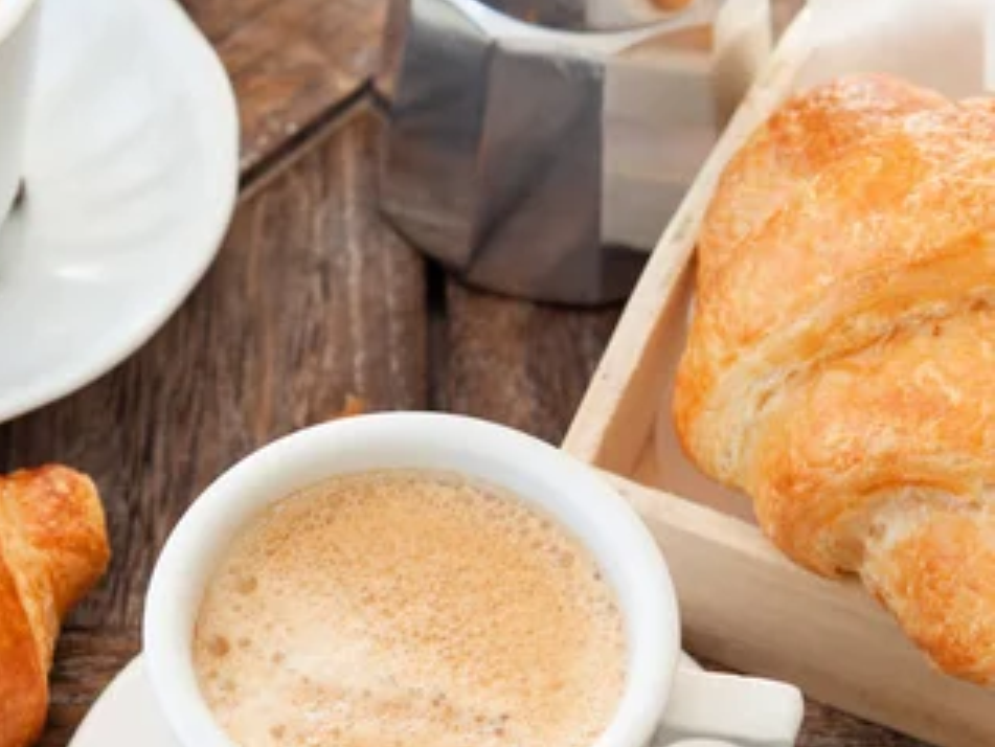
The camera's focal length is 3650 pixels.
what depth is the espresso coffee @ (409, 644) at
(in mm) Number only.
621

